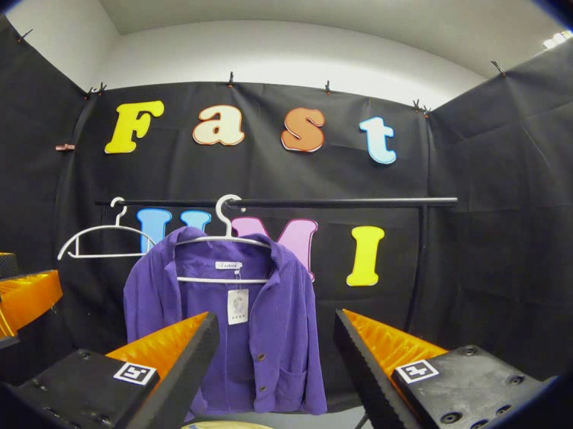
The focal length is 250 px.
I'd like to know which is nearer the camera: pixel (x=321, y=270) or pixel (x=239, y=52).
pixel (x=321, y=270)

I'd like to know which is nearer the camera: pixel (x=240, y=294) or pixel (x=407, y=164).
pixel (x=240, y=294)

Depth estimate for pixel (x=372, y=107), please. Measure in inches. No need to be exact. Number only.
43

Next, the distance between pixel (x=240, y=294) and pixel (x=407, y=164). Measure in inches. No need to be exact. Number only.
41

Give me the depth of pixel (x=320, y=119). Measure in inches. No need to be exact. Number only.
41

Tell me the distance from the camera to pixel (x=297, y=173). Measure in inches. No need to be exact. Number only.
40

Please estimate how far pixel (x=297, y=173) lies from pixel (x=372, y=107). Measure in inches. No need to be exact. Number only.
23

